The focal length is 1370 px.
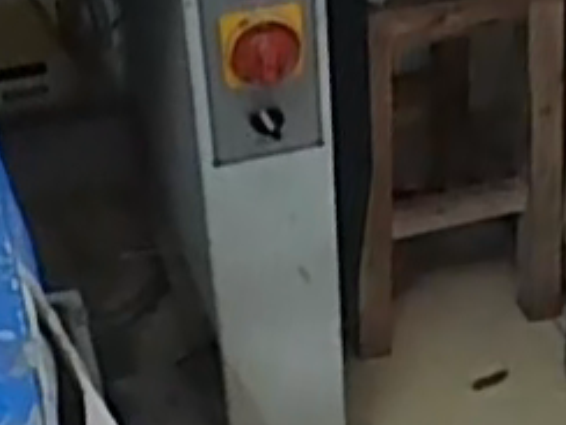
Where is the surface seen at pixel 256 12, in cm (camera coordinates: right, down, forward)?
(-2.1, -15.6, 107.7)

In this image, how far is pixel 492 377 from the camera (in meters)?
1.59

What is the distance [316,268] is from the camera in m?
1.26

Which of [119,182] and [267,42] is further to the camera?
[119,182]

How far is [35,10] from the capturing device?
1.29 metres

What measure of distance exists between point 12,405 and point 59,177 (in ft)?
3.41

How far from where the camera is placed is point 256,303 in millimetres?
1260

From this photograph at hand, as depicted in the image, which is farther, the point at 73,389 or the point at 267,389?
the point at 267,389

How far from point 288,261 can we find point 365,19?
0.25 metres

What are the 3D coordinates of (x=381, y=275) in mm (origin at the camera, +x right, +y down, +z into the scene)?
(111, 71, 1572)

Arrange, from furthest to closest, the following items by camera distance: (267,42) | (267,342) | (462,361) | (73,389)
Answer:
(462,361) > (267,342) > (267,42) > (73,389)

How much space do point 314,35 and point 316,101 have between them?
0.06 m

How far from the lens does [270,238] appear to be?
1.22 meters

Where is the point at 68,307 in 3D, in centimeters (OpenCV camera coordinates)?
(-22.7, 10.1, 144.4)

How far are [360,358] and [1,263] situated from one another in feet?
3.12

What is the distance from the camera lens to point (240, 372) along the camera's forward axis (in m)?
1.31

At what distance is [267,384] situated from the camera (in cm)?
131.8

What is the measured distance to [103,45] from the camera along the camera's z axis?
155.5 cm

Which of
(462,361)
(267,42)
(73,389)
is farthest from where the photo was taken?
(462,361)

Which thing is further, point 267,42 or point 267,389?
point 267,389

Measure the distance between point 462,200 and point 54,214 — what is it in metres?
0.49

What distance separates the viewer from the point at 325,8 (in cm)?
114.2

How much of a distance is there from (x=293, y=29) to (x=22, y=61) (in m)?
0.36
